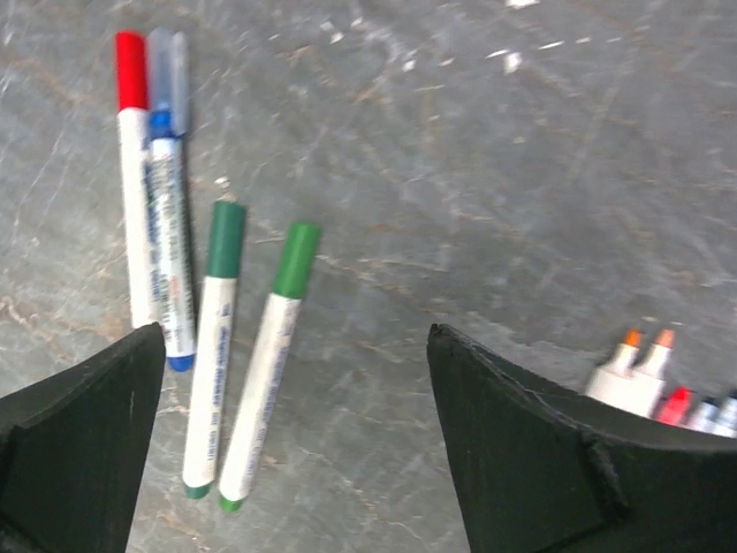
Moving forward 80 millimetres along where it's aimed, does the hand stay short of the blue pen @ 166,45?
yes
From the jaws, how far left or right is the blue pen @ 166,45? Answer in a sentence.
For the fingers to line up with the blue pen @ 166,45, the hand should shift 51 millimetres left.
